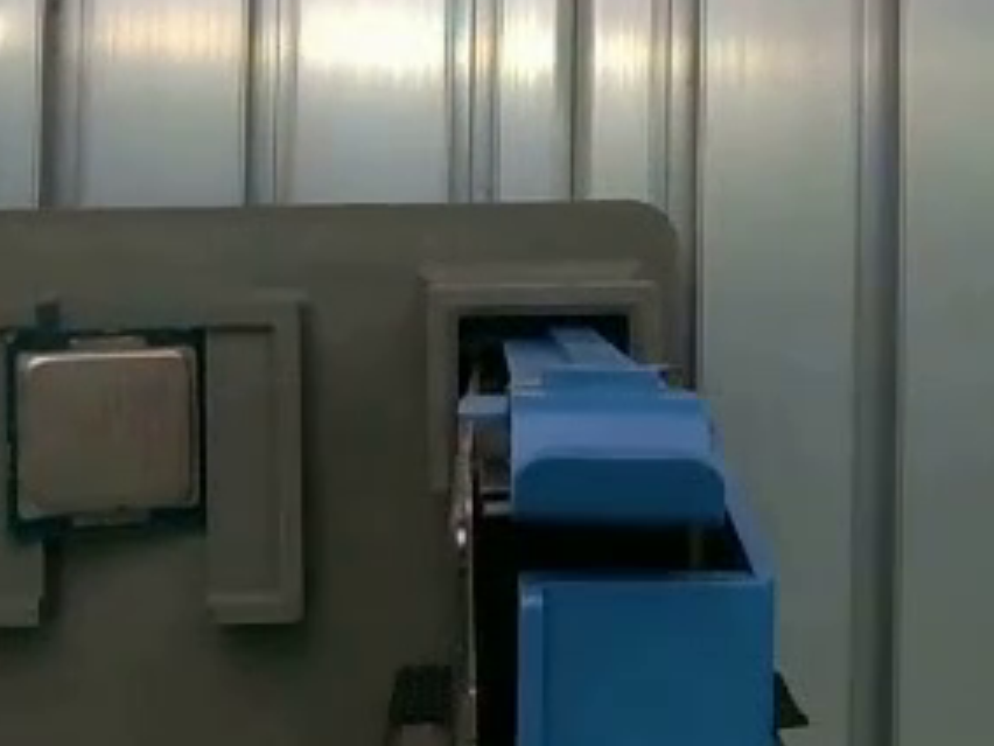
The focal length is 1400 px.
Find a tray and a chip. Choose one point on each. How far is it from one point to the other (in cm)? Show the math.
Tray: pixel (358, 278), depth ≈ 26.3 cm
Chip: pixel (110, 425), depth ≈ 25.3 cm
Gap in the image plane ≈ 5.2 cm
Depth gap = 26.3 - 25.3 = 1.0 cm
Straight-line distance = √(gap in the image plane² + depth gap²) = √(5.2² + 1.0²) = 5.3 cm
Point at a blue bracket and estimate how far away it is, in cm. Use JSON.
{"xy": [624, 663], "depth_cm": 11.1}
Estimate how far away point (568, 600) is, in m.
0.112
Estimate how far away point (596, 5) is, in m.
0.274
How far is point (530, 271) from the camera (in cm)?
25.5
